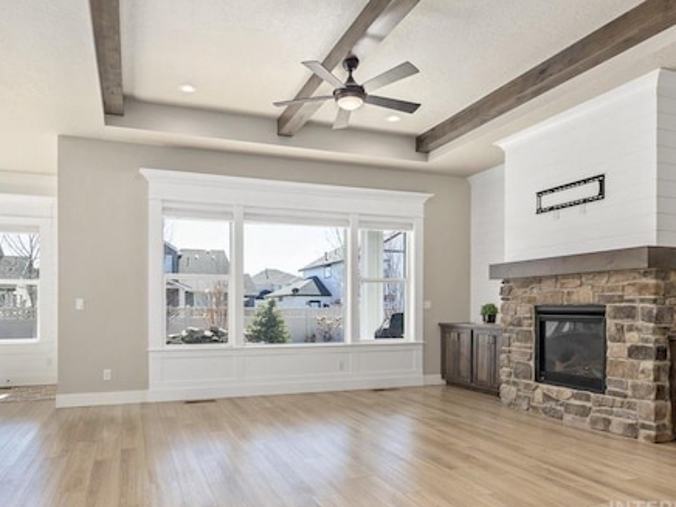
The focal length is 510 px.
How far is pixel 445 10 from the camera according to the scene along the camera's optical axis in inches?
147

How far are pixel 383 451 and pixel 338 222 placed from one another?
136 inches

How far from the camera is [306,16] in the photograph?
3.73 meters

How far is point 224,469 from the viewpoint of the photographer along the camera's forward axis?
3369 millimetres

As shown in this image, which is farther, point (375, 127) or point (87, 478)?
point (375, 127)

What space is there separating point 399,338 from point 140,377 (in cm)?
337

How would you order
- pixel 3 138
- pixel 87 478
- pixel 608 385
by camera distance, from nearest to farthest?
1. pixel 87 478
2. pixel 608 385
3. pixel 3 138

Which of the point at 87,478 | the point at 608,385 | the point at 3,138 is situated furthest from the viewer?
the point at 3,138

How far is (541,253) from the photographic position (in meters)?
5.45

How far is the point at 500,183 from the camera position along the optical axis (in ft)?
22.8

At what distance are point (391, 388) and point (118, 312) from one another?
3.50 m

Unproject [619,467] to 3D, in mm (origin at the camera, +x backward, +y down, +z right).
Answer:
(-3587, 1461, 1906)

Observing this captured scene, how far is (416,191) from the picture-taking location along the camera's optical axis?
7134 mm

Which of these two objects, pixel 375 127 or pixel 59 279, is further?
pixel 375 127

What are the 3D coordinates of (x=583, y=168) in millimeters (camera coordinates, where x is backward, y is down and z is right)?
(-4989, -797, 2294)

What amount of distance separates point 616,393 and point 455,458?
1.75m

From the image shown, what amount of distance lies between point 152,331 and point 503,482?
4.00 meters

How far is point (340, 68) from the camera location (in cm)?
443

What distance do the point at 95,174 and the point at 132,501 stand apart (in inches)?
154

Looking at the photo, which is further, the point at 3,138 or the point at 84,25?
the point at 3,138

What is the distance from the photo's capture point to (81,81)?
13.6 ft

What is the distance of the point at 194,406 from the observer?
5.33 meters

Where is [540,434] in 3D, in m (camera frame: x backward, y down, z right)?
(-4.44, 1.55, 1.71)
